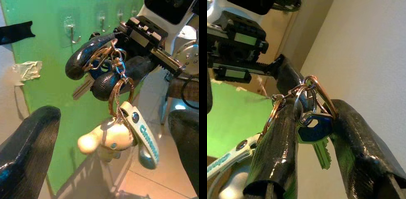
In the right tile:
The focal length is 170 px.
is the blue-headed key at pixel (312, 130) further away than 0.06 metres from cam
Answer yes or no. Yes
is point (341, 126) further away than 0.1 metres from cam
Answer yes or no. No
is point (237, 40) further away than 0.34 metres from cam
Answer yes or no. No
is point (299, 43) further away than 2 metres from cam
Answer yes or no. No
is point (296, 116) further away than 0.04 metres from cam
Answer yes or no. Yes
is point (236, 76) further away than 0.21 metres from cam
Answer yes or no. No
